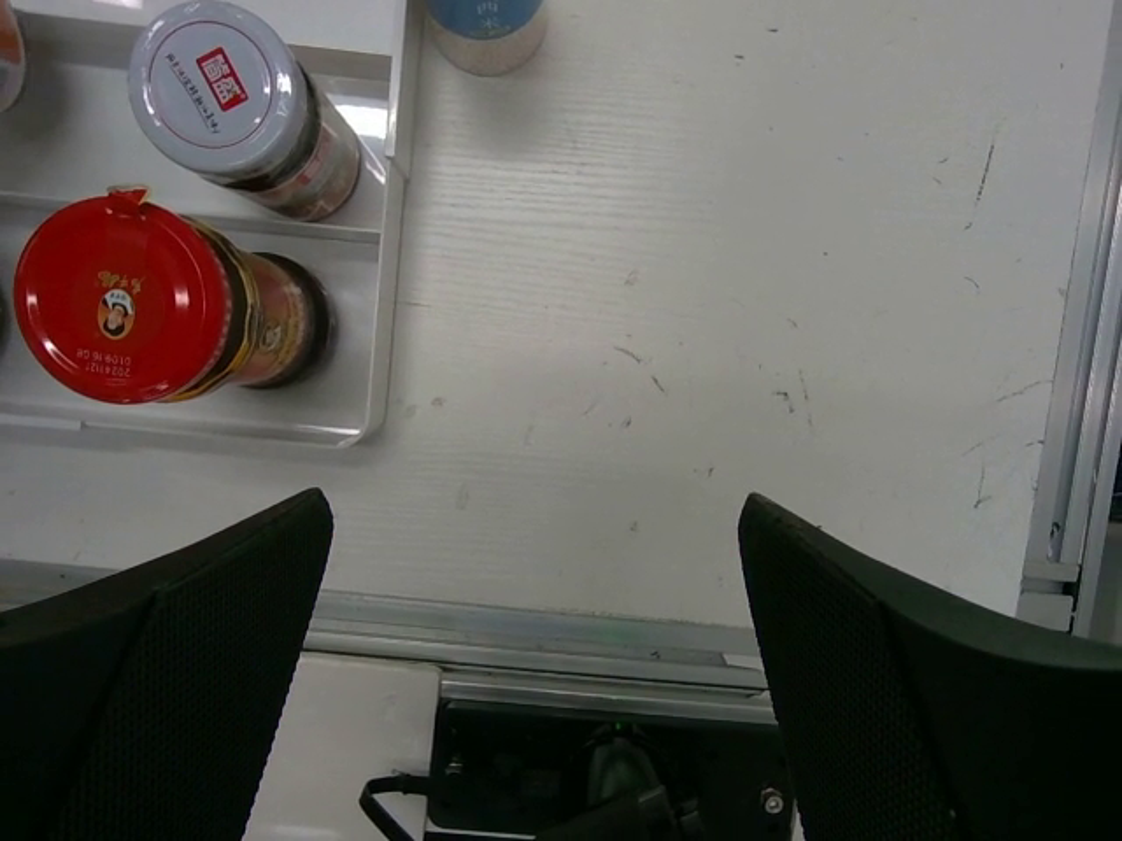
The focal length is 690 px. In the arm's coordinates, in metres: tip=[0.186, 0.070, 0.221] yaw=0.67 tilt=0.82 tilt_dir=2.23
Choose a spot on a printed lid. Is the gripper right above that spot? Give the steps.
Printed lid: pixel (123, 288)
Spot straight below the gripper: (544, 434)
Error right in the image ≈ -0.131 m
Error up in the image ≈ 0.055 m
Image right, in the arm's axes = (cos(yaw), sin(yaw)) = (cos(0.67), sin(0.67)) = (0.784, 0.621)
Image up, in the arm's axes = (-sin(yaw), cos(yaw)) = (-0.621, 0.784)
Move = error right × image right + error up × image up = -0.131 × (0.784, 0.621) + 0.055 × (-0.621, 0.784) = (-0.137, -0.038) m
Target = tip + move = (0.186, 0.070) + (-0.137, -0.038) = (0.049, 0.032) m
Distance to move = √((-0.137)² + (-0.038)²) = 0.142 m
Lined up (within 0.02 m)? 0.142 ≥ 0.02, so no
